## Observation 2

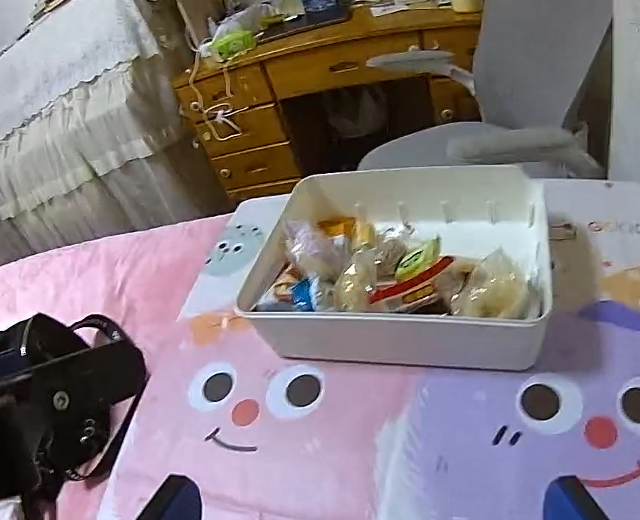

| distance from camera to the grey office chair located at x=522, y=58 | 881 millimetres. |
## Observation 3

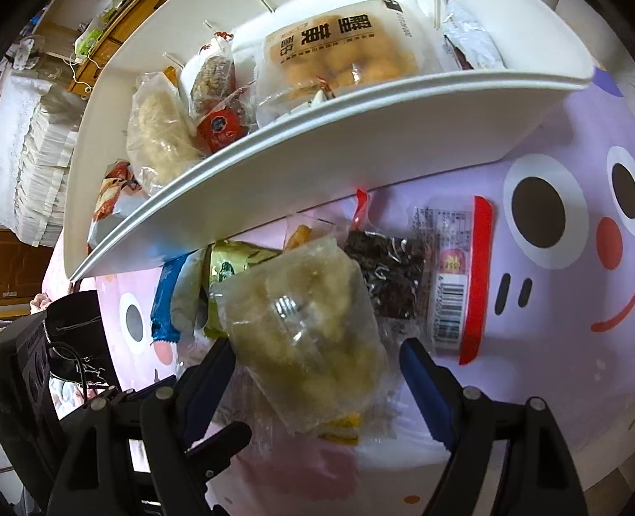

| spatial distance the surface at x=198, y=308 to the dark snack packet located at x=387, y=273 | 128 millimetres. |
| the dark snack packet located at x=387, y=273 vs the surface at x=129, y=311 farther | The surface at x=129, y=311. |
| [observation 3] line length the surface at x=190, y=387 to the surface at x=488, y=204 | 154 millimetres. |
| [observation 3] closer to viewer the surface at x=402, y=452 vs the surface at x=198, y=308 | The surface at x=402, y=452. |
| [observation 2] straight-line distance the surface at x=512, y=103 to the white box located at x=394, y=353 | 770 millimetres. |
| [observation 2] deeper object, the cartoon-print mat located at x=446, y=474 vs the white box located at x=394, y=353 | The white box. |
